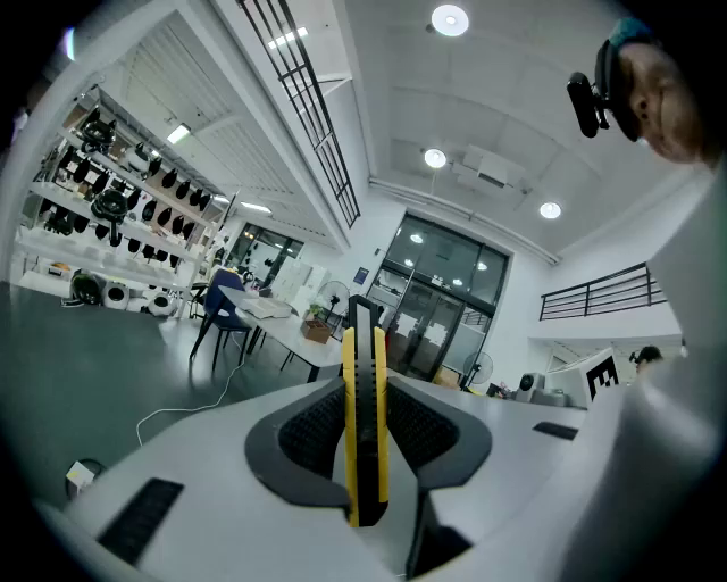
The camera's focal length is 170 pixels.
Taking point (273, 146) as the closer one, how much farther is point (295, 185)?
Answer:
Depth difference is 2.5 feet.
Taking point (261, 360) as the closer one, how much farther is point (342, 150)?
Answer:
Depth difference is 3.8 feet.
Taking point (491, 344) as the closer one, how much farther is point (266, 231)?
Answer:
Depth difference is 5.5 feet.
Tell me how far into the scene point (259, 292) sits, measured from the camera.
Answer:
The depth is 13.3 feet.
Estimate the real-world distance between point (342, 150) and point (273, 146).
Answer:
Somewhere around 6.4 feet.
